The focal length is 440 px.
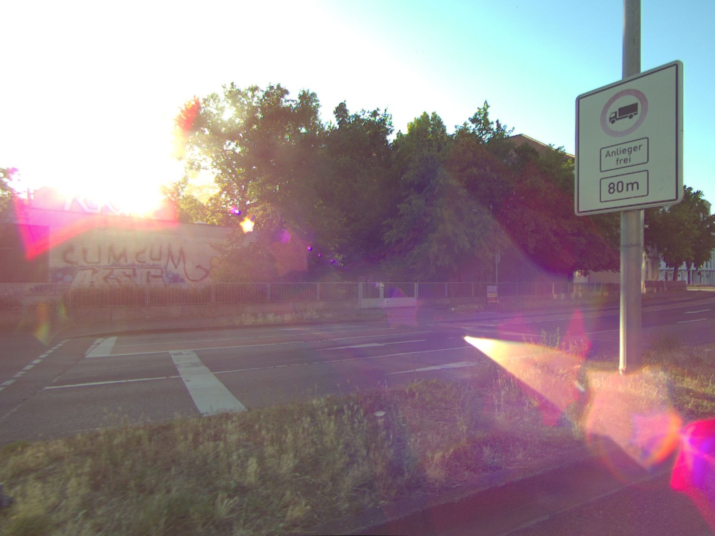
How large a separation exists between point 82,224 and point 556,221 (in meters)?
28.3

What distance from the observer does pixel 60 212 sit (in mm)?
23927

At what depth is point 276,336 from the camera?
38.7 ft

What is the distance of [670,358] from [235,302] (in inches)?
607

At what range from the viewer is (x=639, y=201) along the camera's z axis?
212 inches

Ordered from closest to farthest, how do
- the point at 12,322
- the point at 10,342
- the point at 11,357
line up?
the point at 11,357 → the point at 10,342 → the point at 12,322

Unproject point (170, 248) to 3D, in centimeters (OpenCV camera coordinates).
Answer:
(-1202, -119, 2819)

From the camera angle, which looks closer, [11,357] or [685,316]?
[11,357]

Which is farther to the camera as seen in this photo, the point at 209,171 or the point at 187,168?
the point at 187,168

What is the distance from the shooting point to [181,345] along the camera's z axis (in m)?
10.5

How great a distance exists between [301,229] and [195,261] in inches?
460

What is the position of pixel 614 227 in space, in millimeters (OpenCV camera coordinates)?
(21484, -3293, 36846)

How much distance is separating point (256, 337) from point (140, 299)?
7.40m

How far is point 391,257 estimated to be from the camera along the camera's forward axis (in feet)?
98.7

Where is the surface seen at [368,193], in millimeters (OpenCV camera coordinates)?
(767, -5056, 31249)

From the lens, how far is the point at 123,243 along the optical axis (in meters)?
26.2

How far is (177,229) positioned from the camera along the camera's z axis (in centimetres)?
2848

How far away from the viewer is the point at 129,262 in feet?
86.7

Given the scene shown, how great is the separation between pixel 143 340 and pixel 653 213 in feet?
163

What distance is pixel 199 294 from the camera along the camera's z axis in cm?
1787

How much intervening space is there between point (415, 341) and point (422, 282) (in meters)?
23.2

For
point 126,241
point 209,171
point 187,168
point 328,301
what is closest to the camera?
point 328,301

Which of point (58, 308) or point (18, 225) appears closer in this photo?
point (58, 308)
